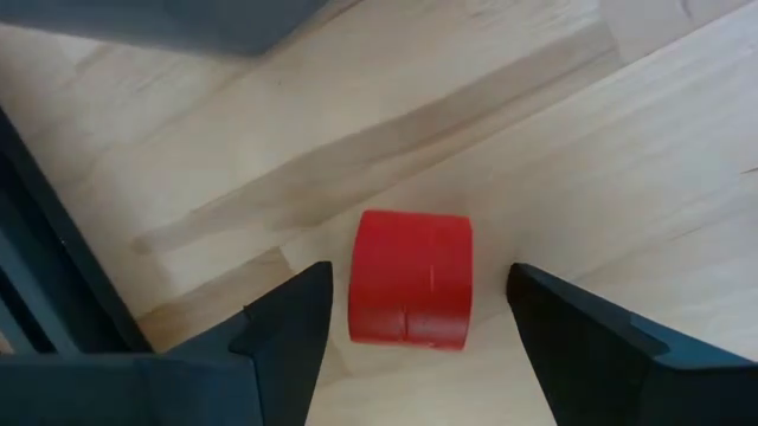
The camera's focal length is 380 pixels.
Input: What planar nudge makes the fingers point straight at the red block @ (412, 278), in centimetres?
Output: left 0.2, then up 0.8
